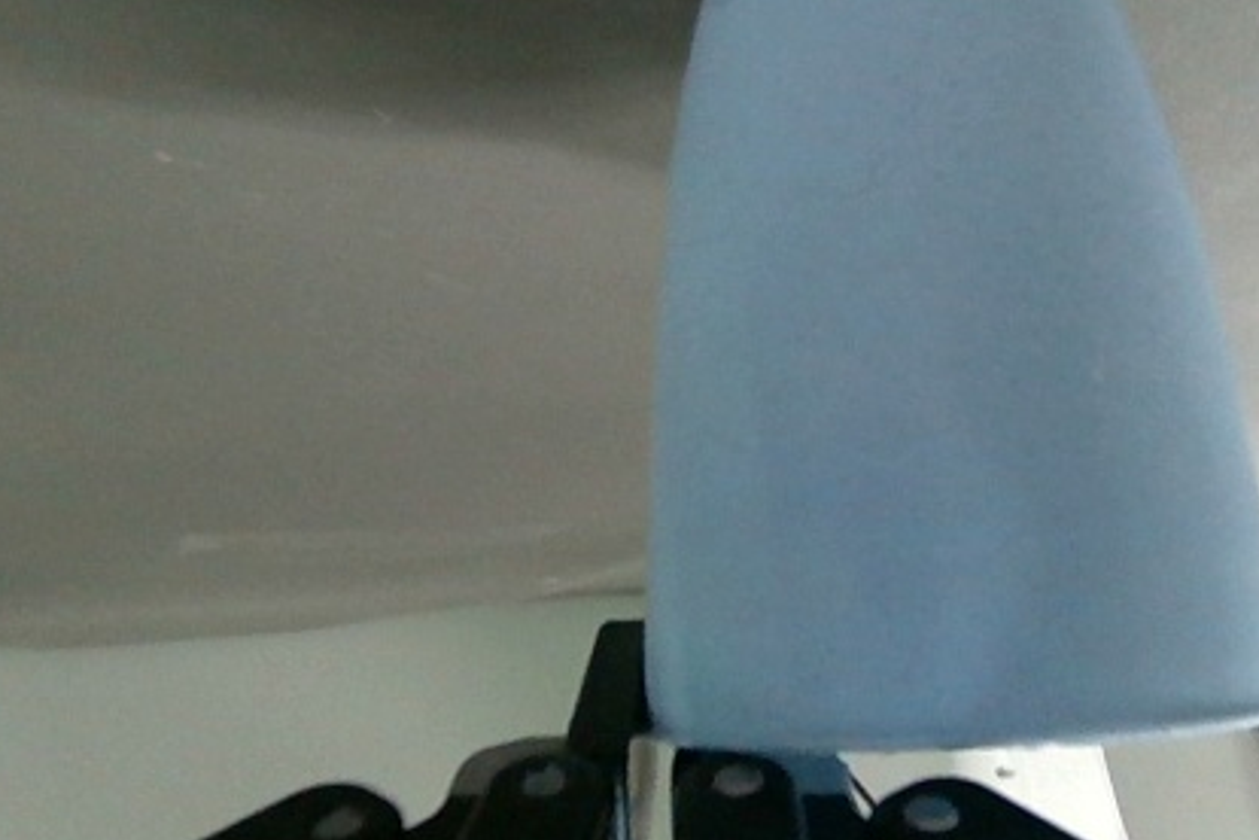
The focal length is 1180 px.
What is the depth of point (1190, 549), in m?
0.106
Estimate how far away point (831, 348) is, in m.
0.114
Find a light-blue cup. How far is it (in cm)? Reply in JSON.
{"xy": [959, 512], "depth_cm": 10.5}
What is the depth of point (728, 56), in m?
0.135
